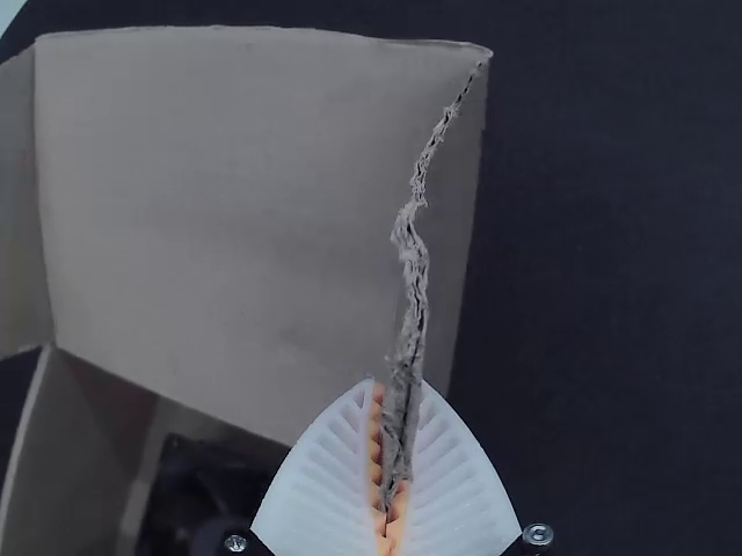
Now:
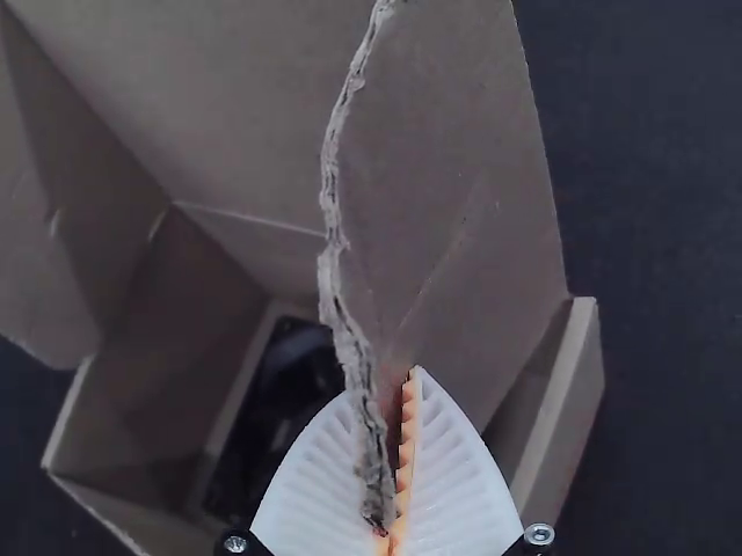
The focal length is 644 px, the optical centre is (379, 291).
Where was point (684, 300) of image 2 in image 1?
[561, 444]
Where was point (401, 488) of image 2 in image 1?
moved
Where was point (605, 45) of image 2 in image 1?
[518, 121]
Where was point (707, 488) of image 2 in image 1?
out of view
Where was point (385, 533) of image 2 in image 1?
moved
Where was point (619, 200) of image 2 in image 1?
[506, 326]
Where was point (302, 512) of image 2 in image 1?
moved
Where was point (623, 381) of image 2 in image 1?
hidden
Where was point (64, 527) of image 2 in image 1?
out of view
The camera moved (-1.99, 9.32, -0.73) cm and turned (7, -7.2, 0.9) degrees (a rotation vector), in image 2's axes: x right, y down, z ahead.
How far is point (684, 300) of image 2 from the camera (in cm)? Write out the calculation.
Match in image 1: (561, 444)
Lens distortion: too large to triangulate
Depth ~ 25.0 cm
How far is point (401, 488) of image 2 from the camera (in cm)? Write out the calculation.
Match in image 1: it moved, so can't triangulate
Depth ~ 11.6 cm
